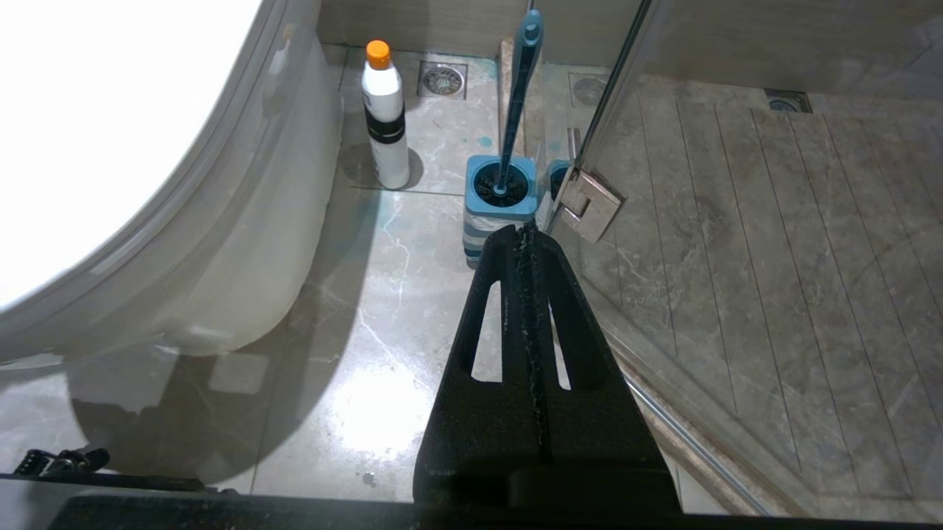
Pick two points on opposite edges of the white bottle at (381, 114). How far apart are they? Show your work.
Physical size ≈ 5.3 cm
Opposite edges: (365, 116), (404, 112)
Apparent size = sqrt((404 - 365)^2 + (116 - 112)^2) = 39 px
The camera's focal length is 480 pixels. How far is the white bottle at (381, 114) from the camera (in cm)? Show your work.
Depth = focal length * physical size / apparent size = 480 * 5.3 / 39 = 65.2 cm
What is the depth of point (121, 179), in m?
0.31
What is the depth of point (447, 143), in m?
0.83
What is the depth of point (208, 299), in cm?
48.4
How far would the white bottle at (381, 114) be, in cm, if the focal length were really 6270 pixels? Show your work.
Depth = focal length * physical size / apparent size = 6270 * 5.3 / 39 = 852.1 cm
